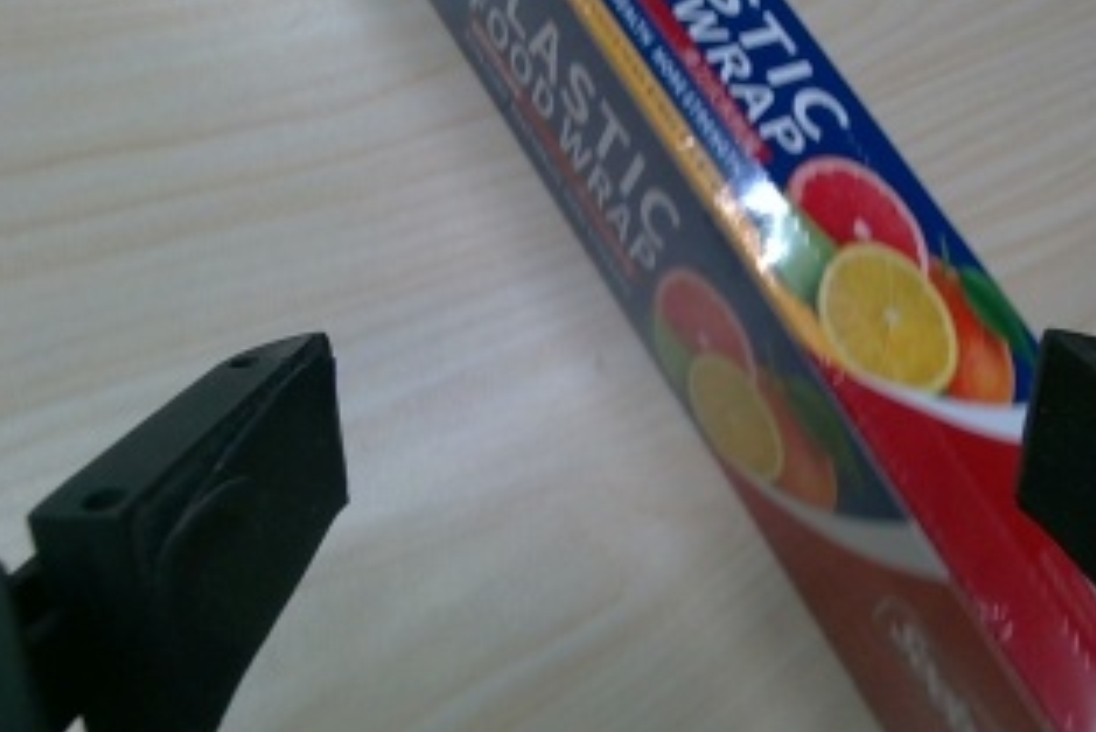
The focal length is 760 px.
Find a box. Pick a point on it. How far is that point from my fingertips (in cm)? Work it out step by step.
Where the fingertips would meet: pixel (671, 366), depth ≈ 11.4 cm
Box: pixel (831, 323), depth ≈ 14.3 cm
Ahead = object depth − fingertip depth = 14.3 − 11.4 = 2.9 cm
Right of the fingertips ≈ 3.3 cm
Down from the fingertips ≈ -0.6 cm
Total distance = √(ahead² + right² + down²) = √(2.9² + 3.3² + (-0.6)²) = 4.4 cm
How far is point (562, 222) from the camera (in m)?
0.196
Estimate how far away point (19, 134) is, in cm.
16.7
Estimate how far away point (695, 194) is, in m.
0.149
